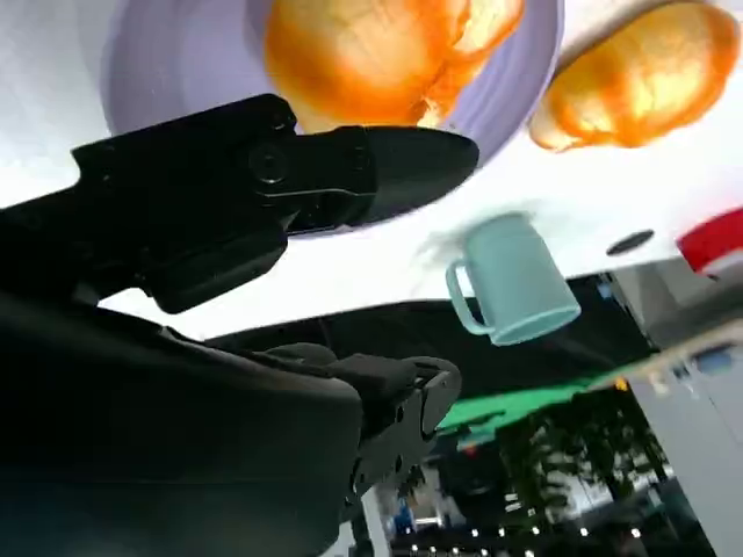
With 12 o'clock as straight ahead, which is closer to the direction of the mug for a viewer in front of the camera looking back at it: 9 o'clock or 3 o'clock?
a) 9 o'clock
b) 3 o'clock
=> a)
For someone facing the lens head-on, which arm, right or left, would have to reach across their body to touch the mug?
a) left
b) right
=> b)
To tow the plate at (181, 57) toward the nearer side edge of the picture, do you pull it left?
a) yes
b) no
=> a)
To make the centring error on the plate at (181, 57) worse, should the camera be rotated right or left?
a) right
b) left
=> a)
